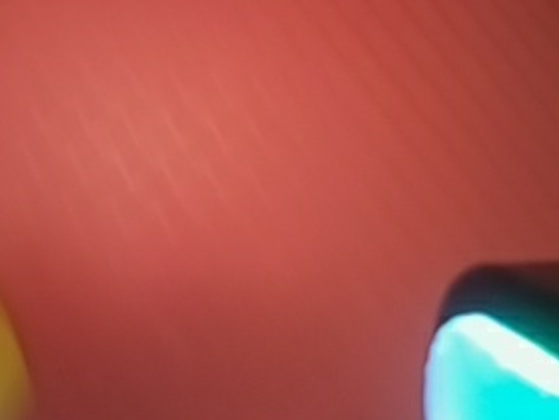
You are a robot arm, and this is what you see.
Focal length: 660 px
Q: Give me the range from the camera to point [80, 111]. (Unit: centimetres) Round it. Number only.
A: 16
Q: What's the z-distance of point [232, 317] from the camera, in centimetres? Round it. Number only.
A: 17
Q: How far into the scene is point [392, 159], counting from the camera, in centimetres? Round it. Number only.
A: 18
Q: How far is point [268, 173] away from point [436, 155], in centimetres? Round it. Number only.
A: 5
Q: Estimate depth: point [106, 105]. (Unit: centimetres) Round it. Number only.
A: 16
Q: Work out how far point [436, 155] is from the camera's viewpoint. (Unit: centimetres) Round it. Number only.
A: 18
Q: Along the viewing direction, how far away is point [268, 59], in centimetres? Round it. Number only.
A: 17
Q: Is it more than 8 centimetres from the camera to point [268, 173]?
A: Yes
